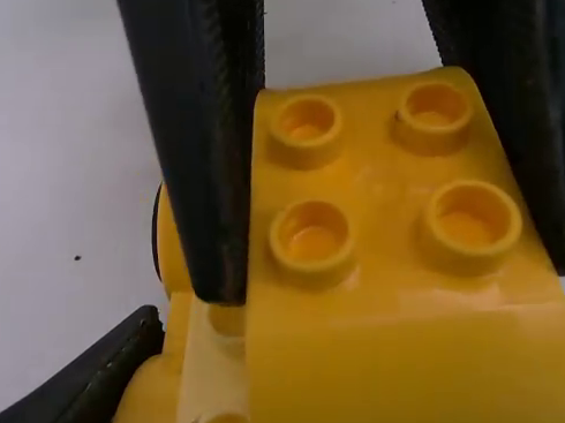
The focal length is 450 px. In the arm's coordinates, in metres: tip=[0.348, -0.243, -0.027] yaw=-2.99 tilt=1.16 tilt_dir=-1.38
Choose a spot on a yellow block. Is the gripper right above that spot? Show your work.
Yellow block: pixel (408, 315)
Going straight down, the gripper lands at: (299, 333)
Gap right in the picture: about 0.016 m
Gap up in the picture: about -0.018 m (measured parallel to the ground, though from here the point appears above the landing spot)
Picture right, in the arm's axes = (cos(yaw), sin(yaw)) = (cos(-2.99), sin(-2.99)) = (-0.989, -0.151)
Picture up, in the arm's axes = (-sin(yaw), cos(yaw)) = (0.151, -0.989)
Move = gap right * picture right + gap up * picture up = 0.016 * (-0.989, -0.151) + (-0.018) * (0.151, -0.989) = (-0.019, 0.015) m
Goal = tip + move = (0.348, -0.243) + (-0.019, 0.015) = (0.329, -0.228) m
Distance to move = sqrt((-0.019)^2 + 0.015^2) = 0.024 m
Lined up (within 0.02 m)? 0.024 >= 0.02, so no
